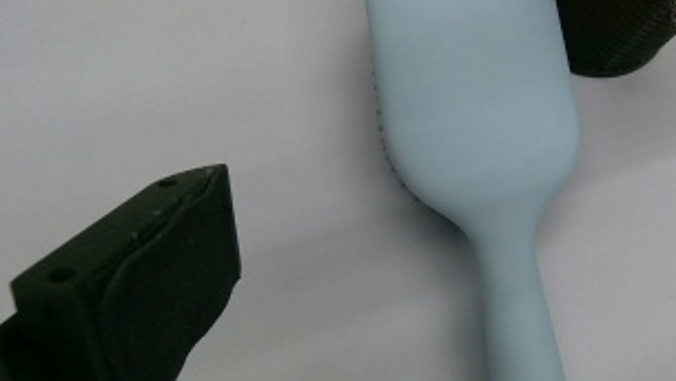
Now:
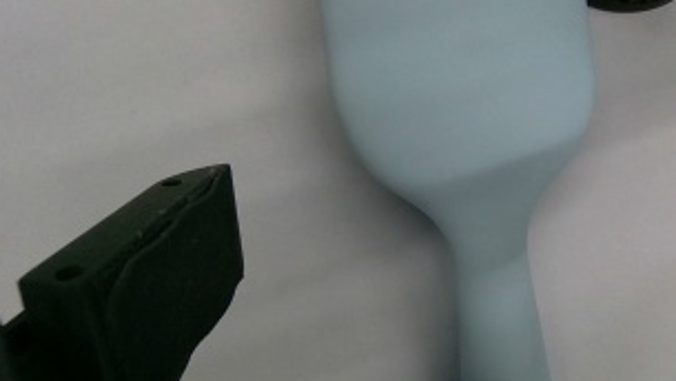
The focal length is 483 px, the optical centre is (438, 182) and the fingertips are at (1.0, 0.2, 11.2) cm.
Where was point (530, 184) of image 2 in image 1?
[536, 194]
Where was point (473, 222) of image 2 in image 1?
[492, 227]
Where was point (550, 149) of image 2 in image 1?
[549, 165]
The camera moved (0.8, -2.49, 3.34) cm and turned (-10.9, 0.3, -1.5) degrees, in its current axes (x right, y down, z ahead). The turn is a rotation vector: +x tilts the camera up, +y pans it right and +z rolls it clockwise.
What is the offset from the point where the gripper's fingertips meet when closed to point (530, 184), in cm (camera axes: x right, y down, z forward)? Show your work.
In image 1: (536, 194)
Lens distortion: small
Corrected for the turn = (536, 194) rotated by (10.9, -0.3, 1.5) degrees = (535, 104)
Disparity in y = 104 − 184 = -80 px
Pixels from centre = 104 − 182 = -78 px
Depth = (focal length × move down − pixels from centre × move ahead) ÷ disparity = (483 × (-2.49) − (-78) × 3.34) ÷ (-80) = (-1202.67 − (-260.52)) ÷ (-80) = -942.15 ÷ (-80) = 11.8 cm
Right of the camera = (x − centre x) × depth ÷ focal length = (530 − 438) × 11.8 ÷ 483 = 2.2 cm
Down from the camera = (y − centre y) × depth ÷ focal length = (184 − 182) × 11.8 ÷ 483 = 0.0 cm
From the fingertips = (right, down, depth) − fingertips = (2.2, 0.0, 11.8) − (1.0, 0.2, 11.2) = (1.2, -0.2, 0.6) cm
Between the fingers? maybe
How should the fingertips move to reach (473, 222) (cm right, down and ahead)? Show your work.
In image 1: (492, 227)
Lens distortion: small
Corrected for the turn = (492, 227) rotated by (10.9, -0.3, 1.5) degrees = (489, 136)
Disparity in y = 136 − 222 = -86 px
Pixels from centre = 136 − 182 = -46 px
Depth = (focal length × move down − pixels from centre × move ahead) ÷ disparity = (483 × (-2.49) − (-46) × 3.34) ÷ (-86) = (-1202.67 − (-153.64)) ÷ (-86) = -1049.03 ÷ (-86) = 12.2 cm
Right of the camera = (x − centre x) × depth ÷ focal length = (473 − 438) × 12.2 ÷ 483 = 0.9 cm
Down from the camera = (y − centre y) × depth ÷ focal length = (222 − 182) × 12.2 ÷ 483 = 1.0 cm
From the fingertips = (right, down, depth) − fingertips = (0.9, 1.0, 12.2) − (1.0, 0.2, 11.2) = (-0.1, 0.8, 1.0) cm
Between the fingers? maybe
